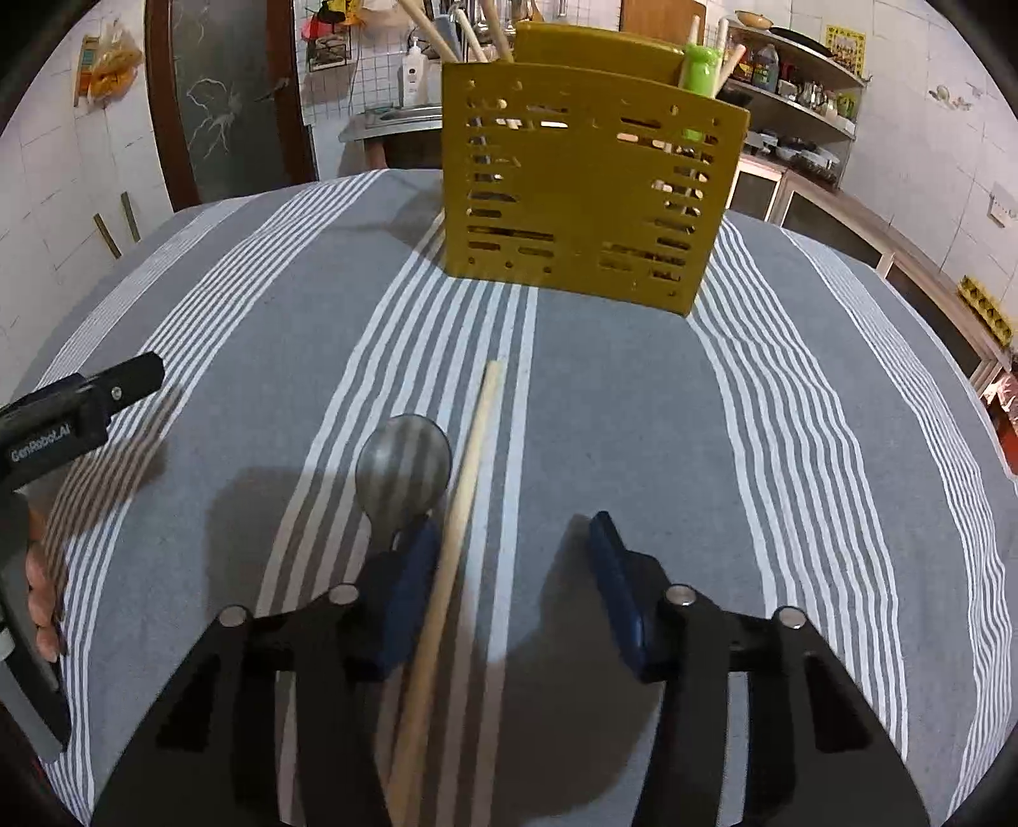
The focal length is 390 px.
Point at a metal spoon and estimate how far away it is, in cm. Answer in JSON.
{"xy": [404, 468], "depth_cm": 13.0}
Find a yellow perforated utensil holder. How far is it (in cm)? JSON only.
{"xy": [586, 191], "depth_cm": 17.2}
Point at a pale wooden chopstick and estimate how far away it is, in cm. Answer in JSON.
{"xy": [468, 471], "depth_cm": 13.5}
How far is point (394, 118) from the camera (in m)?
0.83
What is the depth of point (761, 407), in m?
0.16
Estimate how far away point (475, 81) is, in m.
0.13
